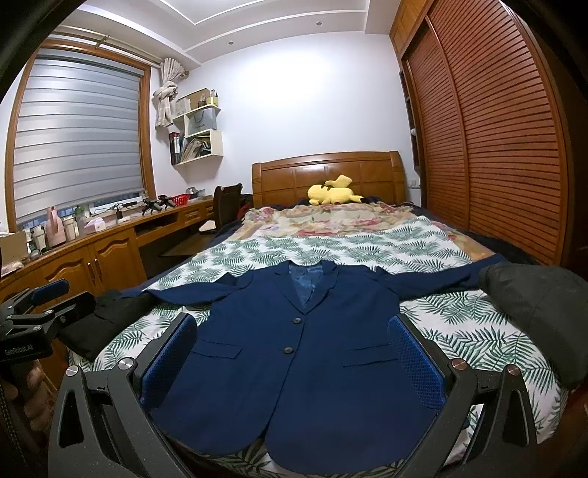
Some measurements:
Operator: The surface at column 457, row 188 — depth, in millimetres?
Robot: 1006 mm.
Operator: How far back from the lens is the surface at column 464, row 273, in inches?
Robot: 19.9 in.
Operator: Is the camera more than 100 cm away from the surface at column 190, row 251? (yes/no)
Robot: Yes.
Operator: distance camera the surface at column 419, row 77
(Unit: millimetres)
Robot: 1091 mm.
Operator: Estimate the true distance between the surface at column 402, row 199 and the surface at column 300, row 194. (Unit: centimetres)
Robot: 93.2 cm.
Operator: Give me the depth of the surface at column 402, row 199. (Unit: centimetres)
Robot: 184.2 cm.
